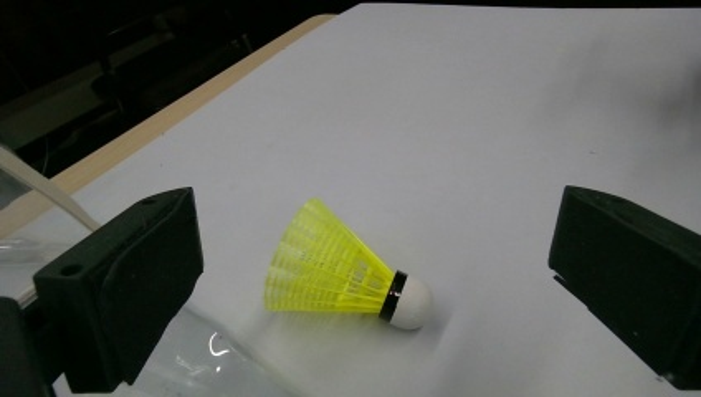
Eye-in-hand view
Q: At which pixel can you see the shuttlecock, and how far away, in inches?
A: <344, 272>, 6.9 inches
